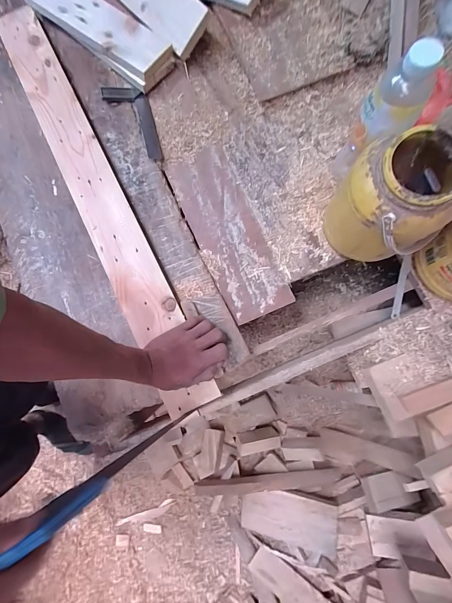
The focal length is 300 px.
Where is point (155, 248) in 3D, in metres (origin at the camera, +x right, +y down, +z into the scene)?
(-0.144, -0.104, 0.580)

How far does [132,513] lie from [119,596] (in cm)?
28.6

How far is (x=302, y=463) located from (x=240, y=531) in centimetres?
29.5

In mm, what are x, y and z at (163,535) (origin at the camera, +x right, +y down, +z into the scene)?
(-227, 823, 1018)

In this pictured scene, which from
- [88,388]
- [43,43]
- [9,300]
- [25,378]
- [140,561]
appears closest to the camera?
[9,300]

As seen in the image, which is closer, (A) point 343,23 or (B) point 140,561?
(A) point 343,23

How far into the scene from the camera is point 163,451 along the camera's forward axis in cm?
95.9

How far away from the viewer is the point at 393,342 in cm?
59.0

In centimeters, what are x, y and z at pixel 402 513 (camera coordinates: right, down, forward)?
(46.3, 56.4, 81.9)

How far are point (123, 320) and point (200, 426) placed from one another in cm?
57.2

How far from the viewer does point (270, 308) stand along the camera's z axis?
60.1cm

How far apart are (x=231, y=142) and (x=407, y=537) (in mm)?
1060

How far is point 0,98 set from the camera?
59.5 cm

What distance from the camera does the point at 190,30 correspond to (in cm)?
65.9

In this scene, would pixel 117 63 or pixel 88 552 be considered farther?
pixel 88 552

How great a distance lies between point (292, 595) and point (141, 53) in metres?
1.394

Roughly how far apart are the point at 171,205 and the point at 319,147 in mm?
336

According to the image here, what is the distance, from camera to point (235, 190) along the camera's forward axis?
0.640 metres

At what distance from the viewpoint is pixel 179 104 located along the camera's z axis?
0.672 meters

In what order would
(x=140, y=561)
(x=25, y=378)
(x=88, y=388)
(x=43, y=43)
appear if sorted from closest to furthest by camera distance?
(x=25, y=378) < (x=88, y=388) < (x=43, y=43) < (x=140, y=561)

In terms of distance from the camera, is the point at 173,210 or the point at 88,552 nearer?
the point at 173,210

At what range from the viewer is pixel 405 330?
0.585 metres

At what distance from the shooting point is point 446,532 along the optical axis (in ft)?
1.706
